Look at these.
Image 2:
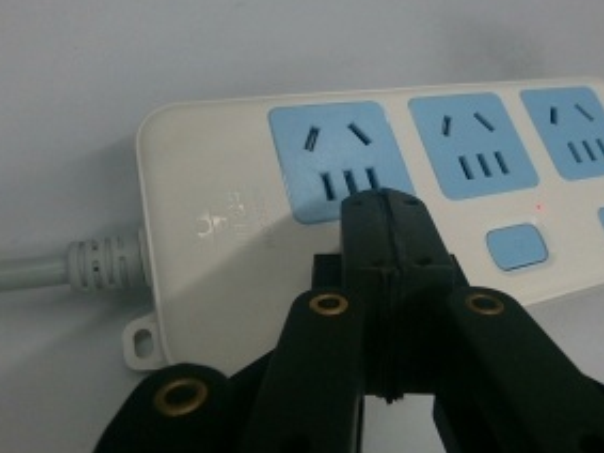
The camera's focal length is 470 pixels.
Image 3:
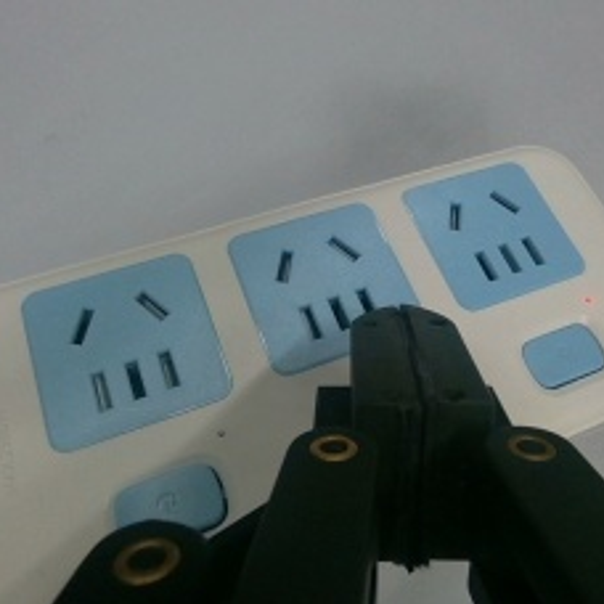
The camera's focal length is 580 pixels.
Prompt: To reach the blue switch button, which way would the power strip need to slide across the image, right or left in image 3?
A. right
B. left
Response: A

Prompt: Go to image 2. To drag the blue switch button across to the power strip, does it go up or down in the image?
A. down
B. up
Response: B

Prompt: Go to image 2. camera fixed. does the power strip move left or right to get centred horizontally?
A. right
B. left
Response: B

